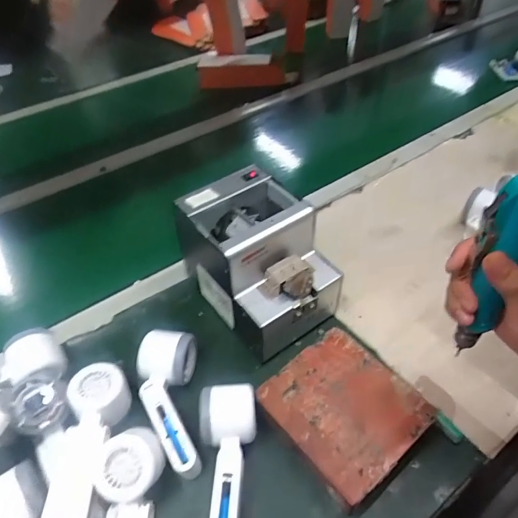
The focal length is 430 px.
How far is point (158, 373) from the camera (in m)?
0.448
